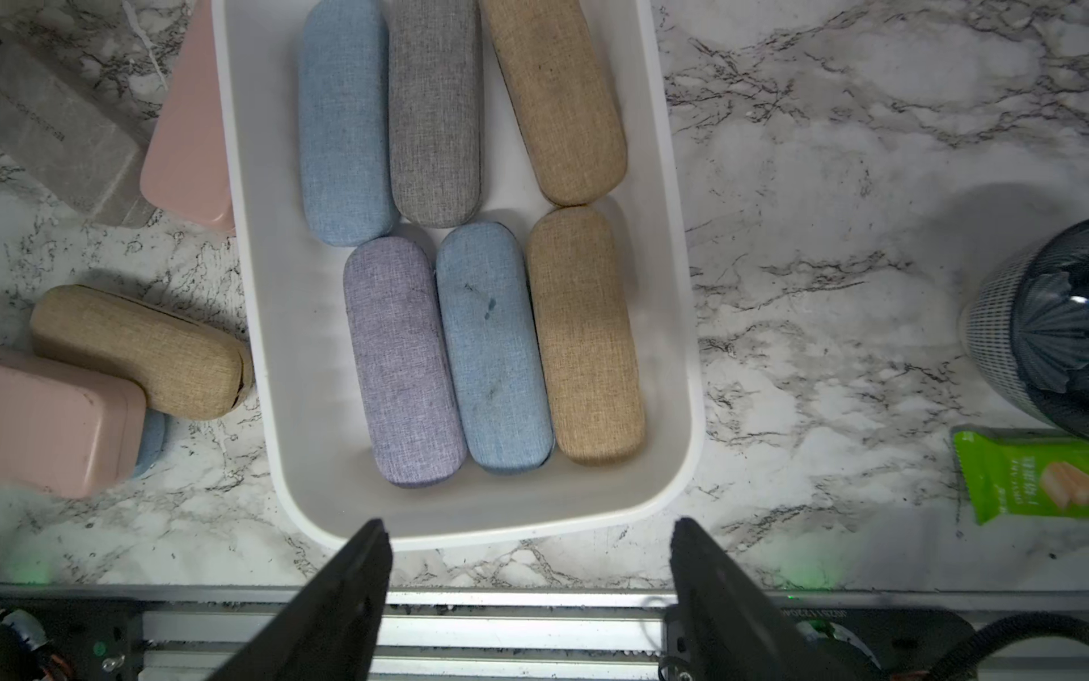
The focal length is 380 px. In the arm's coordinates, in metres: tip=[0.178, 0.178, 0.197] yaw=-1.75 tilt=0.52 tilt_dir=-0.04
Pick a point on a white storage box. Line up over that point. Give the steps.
White storage box: at (679, 330)
Going straight down, the gripper lands at: (555, 427)
Gap right in the picture ~ 0.069 m
Gap up in the picture ~ 0.058 m
Picture right, in the arm's axes = (cos(yaw), sin(yaw)) = (cos(-1.75), sin(-1.75)) = (-0.178, -0.984)
Picture up, in the arm's axes = (-sin(yaw), cos(yaw)) = (0.984, -0.178)
Move = gap right * picture right + gap up * picture up = 0.069 * (-0.178, -0.984) + 0.058 * (0.984, -0.178) = (0.045, -0.078) m
Goal = tip + move = (0.178, 0.178) + (0.045, -0.078) = (0.223, 0.100) m
Distance to move = sqrt(0.045**2 + (-0.078)**2) = 0.090 m
Lined up before the move (within 0.02 m)? 0.090 >= 0.02, so no
